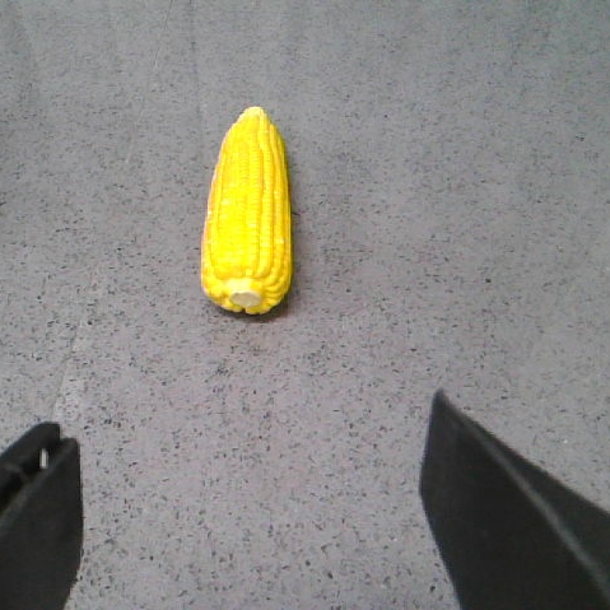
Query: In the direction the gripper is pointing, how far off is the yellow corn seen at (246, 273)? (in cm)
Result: 22 centimetres from the fingertips.
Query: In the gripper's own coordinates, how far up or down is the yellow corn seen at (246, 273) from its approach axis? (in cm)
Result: It's 4 centimetres down in the gripper's frame.
